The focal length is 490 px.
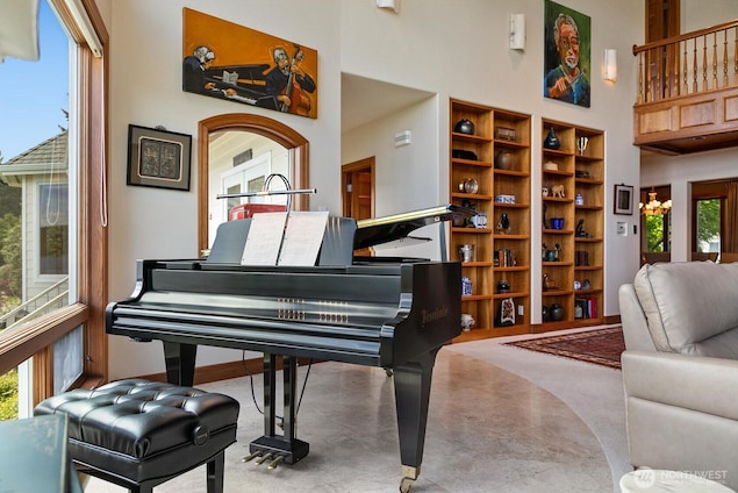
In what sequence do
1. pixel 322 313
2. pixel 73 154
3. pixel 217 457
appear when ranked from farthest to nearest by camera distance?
pixel 73 154
pixel 322 313
pixel 217 457

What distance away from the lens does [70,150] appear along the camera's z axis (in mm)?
2985

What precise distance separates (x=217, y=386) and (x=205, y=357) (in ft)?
0.92

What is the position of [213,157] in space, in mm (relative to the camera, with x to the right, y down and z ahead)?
(-1608, -918, 5016)

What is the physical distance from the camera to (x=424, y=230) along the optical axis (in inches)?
213

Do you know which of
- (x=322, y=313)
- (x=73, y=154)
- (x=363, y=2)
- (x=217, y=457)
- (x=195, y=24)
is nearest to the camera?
(x=217, y=457)

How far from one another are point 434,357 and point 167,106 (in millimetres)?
2857

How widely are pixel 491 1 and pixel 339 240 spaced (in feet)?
15.7

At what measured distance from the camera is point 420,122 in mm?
5534

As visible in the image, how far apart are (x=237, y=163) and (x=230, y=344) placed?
4.03 metres

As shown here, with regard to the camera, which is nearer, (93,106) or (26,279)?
(26,279)

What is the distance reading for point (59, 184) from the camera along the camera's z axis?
2.77 meters

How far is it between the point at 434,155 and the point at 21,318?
13.6 ft

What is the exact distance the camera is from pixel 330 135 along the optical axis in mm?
4584

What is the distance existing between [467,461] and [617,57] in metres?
6.68

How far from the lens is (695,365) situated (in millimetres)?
1849

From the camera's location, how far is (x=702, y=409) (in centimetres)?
184

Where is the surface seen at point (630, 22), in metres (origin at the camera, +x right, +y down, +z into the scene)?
(3.84, -3.28, 7.13)

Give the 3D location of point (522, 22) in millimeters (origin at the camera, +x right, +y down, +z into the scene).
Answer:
(1836, -2679, 5819)

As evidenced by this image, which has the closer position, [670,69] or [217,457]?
[217,457]

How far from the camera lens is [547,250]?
643cm

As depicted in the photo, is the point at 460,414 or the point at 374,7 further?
the point at 374,7

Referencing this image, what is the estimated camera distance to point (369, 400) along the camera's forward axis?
334 centimetres
